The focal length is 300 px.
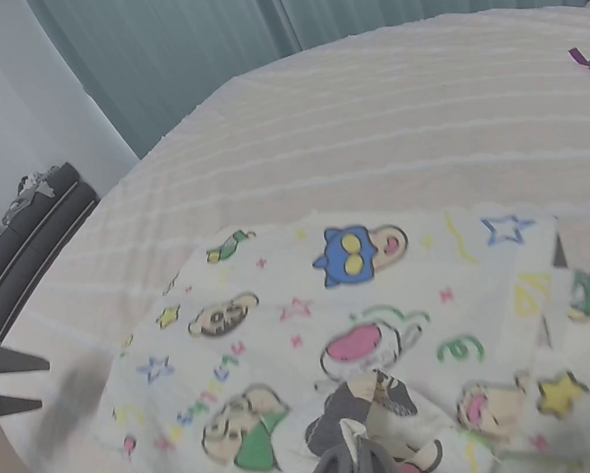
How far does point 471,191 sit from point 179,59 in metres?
1.93

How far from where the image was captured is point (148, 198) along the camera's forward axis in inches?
23.06

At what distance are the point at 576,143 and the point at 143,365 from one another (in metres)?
0.42

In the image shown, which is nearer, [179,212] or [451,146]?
[451,146]

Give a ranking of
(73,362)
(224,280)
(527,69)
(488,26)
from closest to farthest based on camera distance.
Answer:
(224,280) → (73,362) → (527,69) → (488,26)

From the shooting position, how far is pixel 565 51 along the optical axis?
1.214ft

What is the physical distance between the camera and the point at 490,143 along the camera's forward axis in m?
0.26

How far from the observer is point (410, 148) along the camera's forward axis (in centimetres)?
30.9

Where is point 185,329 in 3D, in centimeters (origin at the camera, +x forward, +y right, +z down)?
(20.9, -8.0, 6.4)

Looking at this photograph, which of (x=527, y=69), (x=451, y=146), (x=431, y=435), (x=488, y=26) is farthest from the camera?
(x=488, y=26)

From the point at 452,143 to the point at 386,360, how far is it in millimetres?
248

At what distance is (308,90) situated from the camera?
2.102 feet

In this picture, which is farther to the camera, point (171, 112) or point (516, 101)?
point (171, 112)

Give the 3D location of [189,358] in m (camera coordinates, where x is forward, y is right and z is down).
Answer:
(0.185, -0.071, 0.076)

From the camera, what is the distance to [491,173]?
23.0 centimetres

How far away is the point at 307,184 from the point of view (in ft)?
1.12

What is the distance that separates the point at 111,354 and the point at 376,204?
312 millimetres

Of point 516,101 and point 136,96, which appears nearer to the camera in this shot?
point 516,101

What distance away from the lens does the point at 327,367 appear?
0.15 m

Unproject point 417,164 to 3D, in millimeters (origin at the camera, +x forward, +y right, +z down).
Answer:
(281, 117, -73)

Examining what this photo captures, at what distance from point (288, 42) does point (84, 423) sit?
1654mm

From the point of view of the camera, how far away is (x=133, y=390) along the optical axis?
6.99 inches

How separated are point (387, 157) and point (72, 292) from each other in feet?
1.77
